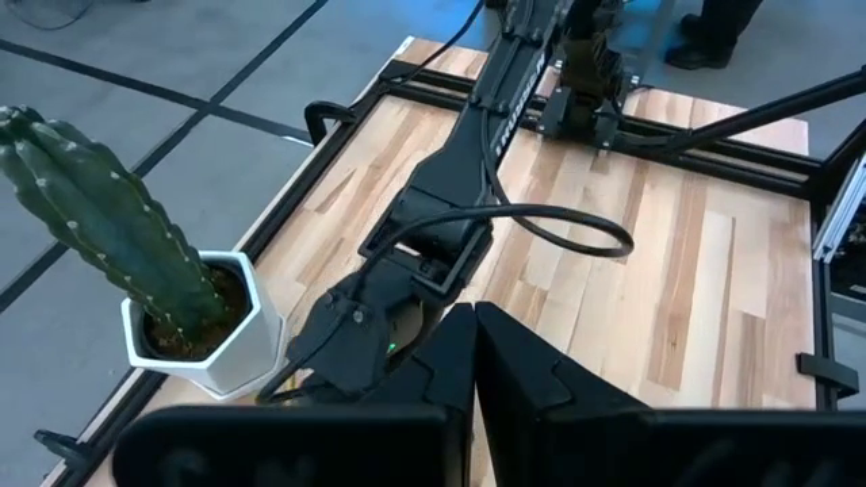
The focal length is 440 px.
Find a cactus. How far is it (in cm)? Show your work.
Position in the image: (95, 204)
Edges: (76, 249), (141, 182)
Size in the image = sqrt((141 - 76)^2 + (249 - 182)^2) = 93 px
Actual size: about 6.5 cm
Distance from the camera = focal length * actual size / size in the image = 440 * 6.5 / 93 = 30.8 cm
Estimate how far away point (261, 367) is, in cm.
50.8
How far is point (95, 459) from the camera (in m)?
0.484
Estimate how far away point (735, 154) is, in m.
0.708
